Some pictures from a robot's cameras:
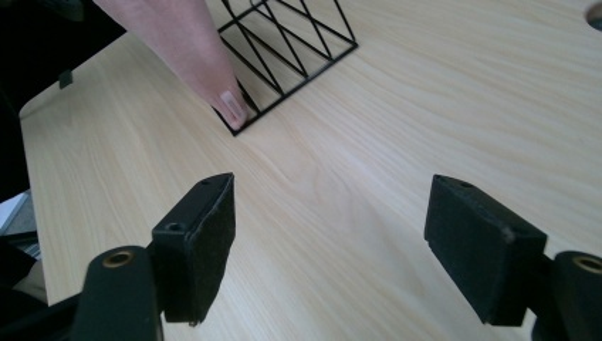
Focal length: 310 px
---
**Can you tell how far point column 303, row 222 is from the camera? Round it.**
About 24 centimeters.

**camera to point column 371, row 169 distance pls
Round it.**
About 24 centimeters.

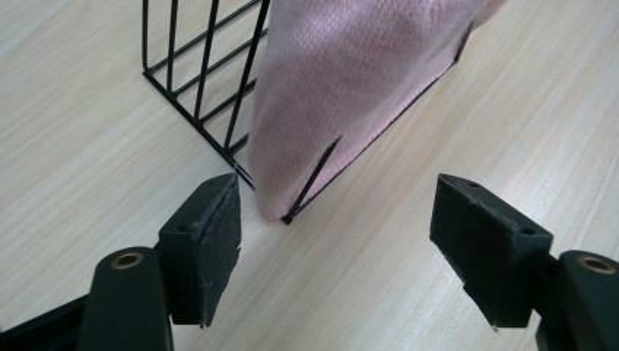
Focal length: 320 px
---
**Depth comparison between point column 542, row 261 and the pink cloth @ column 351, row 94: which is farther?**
The pink cloth @ column 351, row 94.

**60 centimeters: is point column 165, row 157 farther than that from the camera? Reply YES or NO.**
NO.

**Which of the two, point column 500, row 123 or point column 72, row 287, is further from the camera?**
Point column 500, row 123.

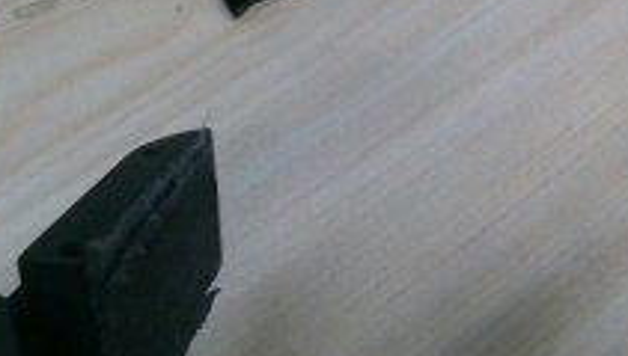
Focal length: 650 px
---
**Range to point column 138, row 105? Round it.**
About 15 centimeters.

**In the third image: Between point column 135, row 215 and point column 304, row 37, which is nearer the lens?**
Point column 135, row 215.

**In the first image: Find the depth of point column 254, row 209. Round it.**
About 26 centimeters.

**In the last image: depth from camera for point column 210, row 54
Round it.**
About 15 centimeters.

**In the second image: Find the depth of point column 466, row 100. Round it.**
About 25 centimeters.

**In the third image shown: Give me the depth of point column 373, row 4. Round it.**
About 16 centimeters.

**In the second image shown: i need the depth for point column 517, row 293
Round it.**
About 7 centimeters.

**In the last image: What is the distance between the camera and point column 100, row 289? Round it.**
About 7 centimeters.

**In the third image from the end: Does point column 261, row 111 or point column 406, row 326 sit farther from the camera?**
Point column 261, row 111.

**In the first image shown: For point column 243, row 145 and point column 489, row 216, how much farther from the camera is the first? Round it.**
About 23 centimeters.

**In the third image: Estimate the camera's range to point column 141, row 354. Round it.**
About 8 centimeters.

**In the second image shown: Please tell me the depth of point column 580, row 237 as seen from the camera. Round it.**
About 21 centimeters.

